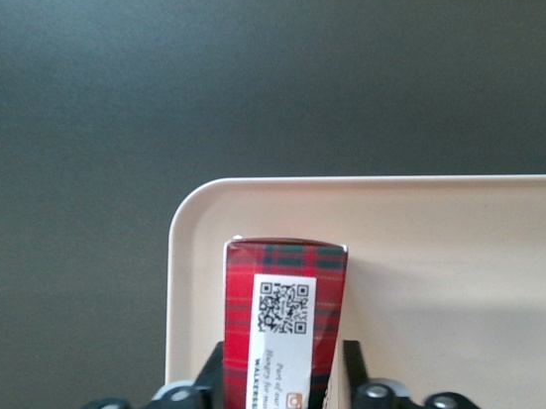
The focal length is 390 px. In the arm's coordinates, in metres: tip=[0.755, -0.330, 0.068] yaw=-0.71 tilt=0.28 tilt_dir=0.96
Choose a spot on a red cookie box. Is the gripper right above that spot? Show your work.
Red cookie box: at (283, 341)
Going straight down, the gripper lands at: (284, 354)
Error right in the image ≈ 0.005 m
Error up in the image ≈ 0.015 m
Image right, in the arm's axes = (cos(yaw), sin(yaw)) = (cos(-0.71), sin(-0.71)) = (0.758, -0.652)
Image up, in the arm's axes = (-sin(yaw), cos(yaw)) = (0.652, 0.758)
Move = error right × image right + error up × image up = 0.005 × (0.758, -0.652) + 0.015 × (0.652, 0.758) = (0.014, 0.008) m
Goal = tip + move = (0.755, -0.330) + (0.014, 0.008) = (0.769, -0.322) m
Length of the move = √(0.014² + 0.008²) = 0.016 m
Lined up (within 0.02 m)? 0.016 < 0.02, so yes
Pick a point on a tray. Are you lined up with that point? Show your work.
Tray: at (469, 285)
Going straight down, the gripper lands at: (284, 354)
Error right in the image ≈ 0.101 m
Error up in the image ≈ 0.028 m
Image right, in the arm's axes = (cos(yaw), sin(yaw)) = (cos(-0.71), sin(-0.71)) = (0.758, -0.652)
Image up, in the arm's axes = (-sin(yaw), cos(yaw)) = (0.652, 0.758)
Move = error right × image right + error up × image up = 0.101 × (0.758, -0.652) + 0.028 × (0.652, 0.758) = (0.095, -0.045) m
Goal = tip + move = (0.755, -0.330) + (0.095, -0.045) = (0.850, -0.375) m
Length of the move = √(0.095² + (-0.045)²) = 0.105 m
Lined up (within 0.02 m)? 0.105 ≥ 0.02, so no
